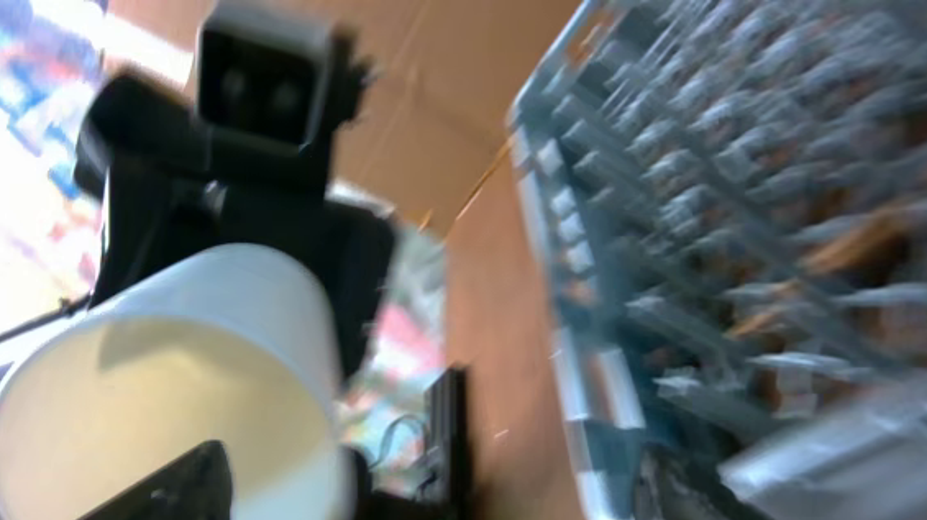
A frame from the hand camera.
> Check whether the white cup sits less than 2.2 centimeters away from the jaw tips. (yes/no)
no
